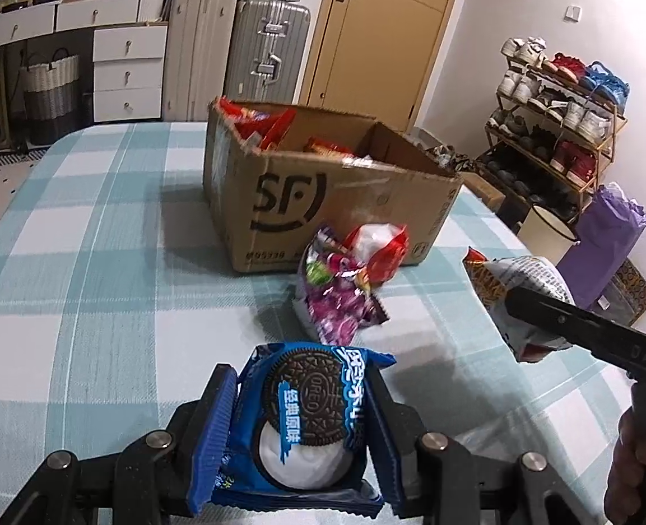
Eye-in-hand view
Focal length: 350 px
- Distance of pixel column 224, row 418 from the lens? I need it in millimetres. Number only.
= 90
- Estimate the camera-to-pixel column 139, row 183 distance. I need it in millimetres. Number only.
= 406
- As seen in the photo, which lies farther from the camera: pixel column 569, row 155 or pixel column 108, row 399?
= pixel column 569, row 155
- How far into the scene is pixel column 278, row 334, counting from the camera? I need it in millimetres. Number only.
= 273
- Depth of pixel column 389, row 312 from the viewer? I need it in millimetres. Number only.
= 326
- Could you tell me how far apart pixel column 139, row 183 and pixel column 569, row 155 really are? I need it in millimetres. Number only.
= 2114
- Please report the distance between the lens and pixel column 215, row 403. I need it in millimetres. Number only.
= 86
